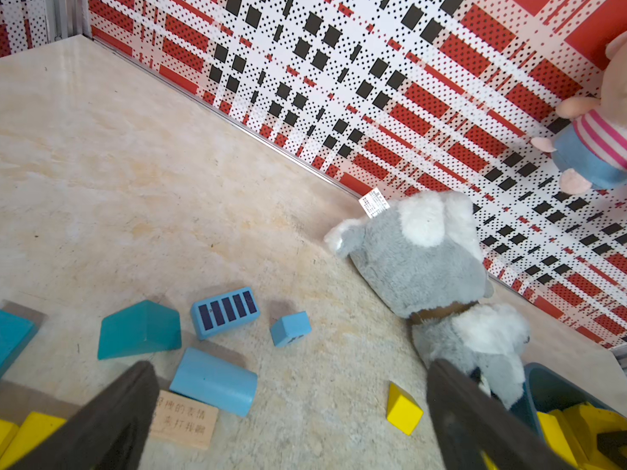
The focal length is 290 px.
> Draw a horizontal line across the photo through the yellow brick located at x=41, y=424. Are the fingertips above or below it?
above
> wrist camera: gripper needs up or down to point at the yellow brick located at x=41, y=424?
down
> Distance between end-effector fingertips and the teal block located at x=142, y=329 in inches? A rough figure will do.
6
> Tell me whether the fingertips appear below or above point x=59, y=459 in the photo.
above
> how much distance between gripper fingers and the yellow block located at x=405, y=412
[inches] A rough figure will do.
10
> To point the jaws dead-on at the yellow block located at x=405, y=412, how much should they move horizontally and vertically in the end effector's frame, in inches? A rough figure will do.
right 4 and down 8
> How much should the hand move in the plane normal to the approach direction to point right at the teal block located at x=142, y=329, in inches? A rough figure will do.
left 4 and down 3
